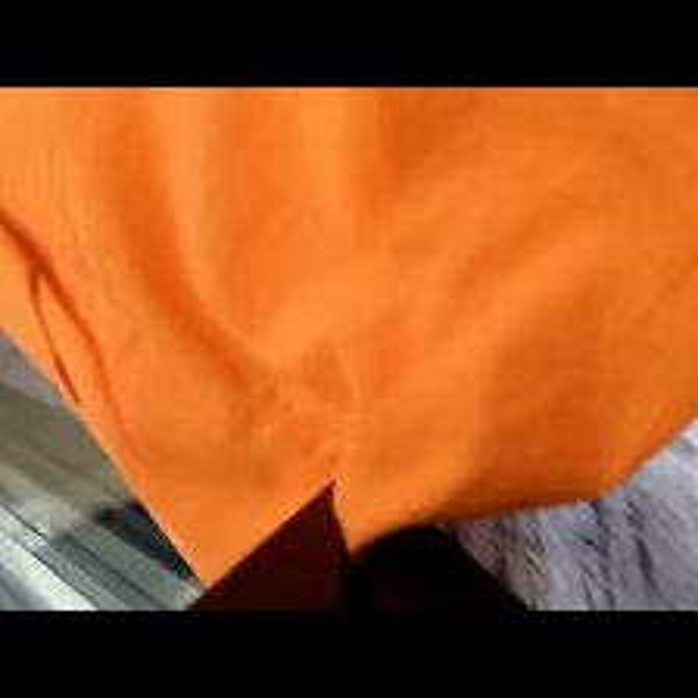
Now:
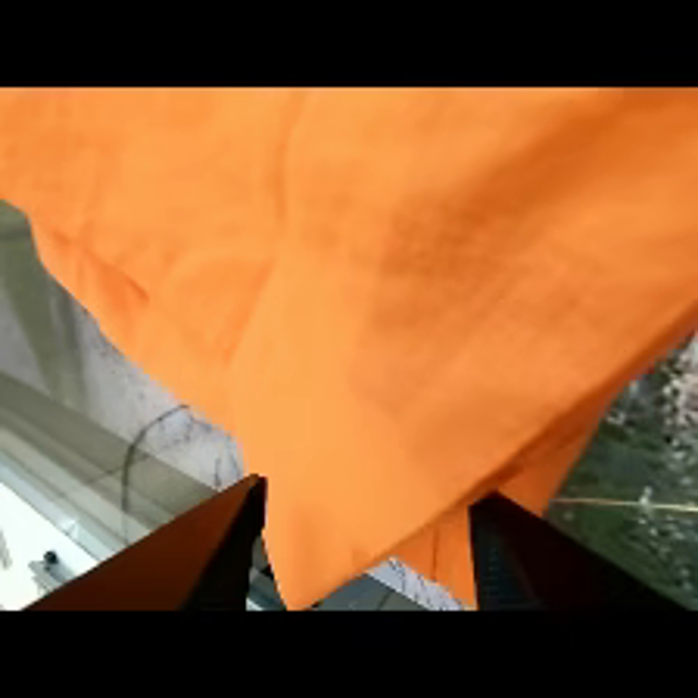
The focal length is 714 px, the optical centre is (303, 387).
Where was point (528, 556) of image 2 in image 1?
on the gripper
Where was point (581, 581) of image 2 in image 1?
on the gripper
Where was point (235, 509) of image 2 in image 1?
on the gripper
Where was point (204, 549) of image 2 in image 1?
on the gripper
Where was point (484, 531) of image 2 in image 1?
on the gripper
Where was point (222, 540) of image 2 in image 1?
on the gripper
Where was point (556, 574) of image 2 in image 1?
on the gripper
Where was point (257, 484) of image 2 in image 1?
on the gripper
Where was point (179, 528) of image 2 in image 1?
on the gripper
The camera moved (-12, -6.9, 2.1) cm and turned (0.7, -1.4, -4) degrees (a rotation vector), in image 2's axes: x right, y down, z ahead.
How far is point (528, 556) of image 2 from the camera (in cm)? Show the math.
Match in image 1: it moves with the camera, so can't triangulate
Depth by eye ≈ 12.4 cm
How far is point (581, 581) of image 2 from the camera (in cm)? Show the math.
Match in image 1: it moves with the camera, so can't triangulate
Depth by eye ≈ 11.2 cm
